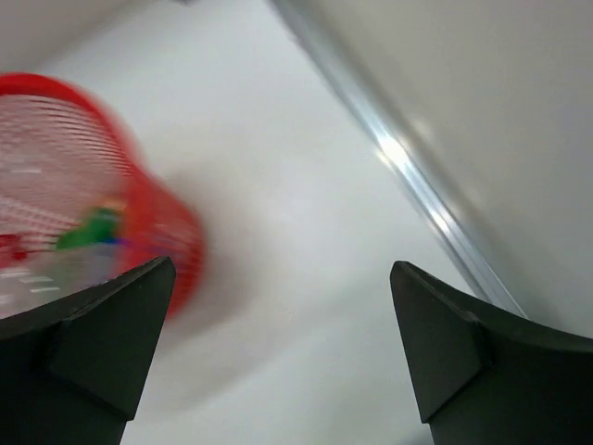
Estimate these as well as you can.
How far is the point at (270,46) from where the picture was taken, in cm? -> 49.8
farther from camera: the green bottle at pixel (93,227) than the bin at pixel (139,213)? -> Yes
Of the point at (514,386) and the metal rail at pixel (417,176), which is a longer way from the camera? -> metal rail at pixel (417,176)
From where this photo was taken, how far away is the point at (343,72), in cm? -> 47.9
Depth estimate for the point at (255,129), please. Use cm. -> 48.1
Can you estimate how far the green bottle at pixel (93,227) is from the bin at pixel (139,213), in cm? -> 19.5
